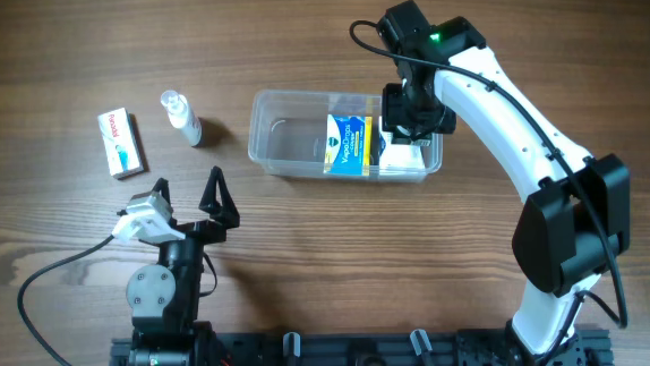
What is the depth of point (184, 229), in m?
0.68
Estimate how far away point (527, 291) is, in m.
0.61
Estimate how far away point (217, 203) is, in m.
0.69
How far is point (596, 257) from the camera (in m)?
0.49
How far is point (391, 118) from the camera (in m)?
0.74
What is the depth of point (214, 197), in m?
0.69
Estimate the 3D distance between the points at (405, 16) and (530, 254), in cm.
32.6
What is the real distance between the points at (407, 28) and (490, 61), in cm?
13.7
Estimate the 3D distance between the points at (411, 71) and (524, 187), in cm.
18.3
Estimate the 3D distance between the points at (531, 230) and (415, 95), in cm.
25.7
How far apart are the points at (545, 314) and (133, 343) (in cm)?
49.7
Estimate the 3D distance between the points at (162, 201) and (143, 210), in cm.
4.5
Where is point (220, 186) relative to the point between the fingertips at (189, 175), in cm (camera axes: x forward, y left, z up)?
-2.2, -5.0, -1.5
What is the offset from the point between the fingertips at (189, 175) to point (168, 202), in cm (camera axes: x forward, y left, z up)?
1.8, 3.7, -4.1
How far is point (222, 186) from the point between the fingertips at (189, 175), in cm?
6.1
